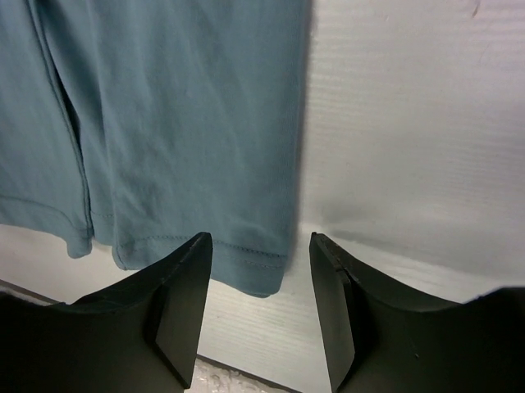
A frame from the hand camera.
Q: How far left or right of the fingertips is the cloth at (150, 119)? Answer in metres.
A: Roughly 0.057 metres left for the cloth at (150, 119).
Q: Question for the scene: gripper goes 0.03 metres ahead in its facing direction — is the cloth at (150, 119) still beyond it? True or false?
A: True
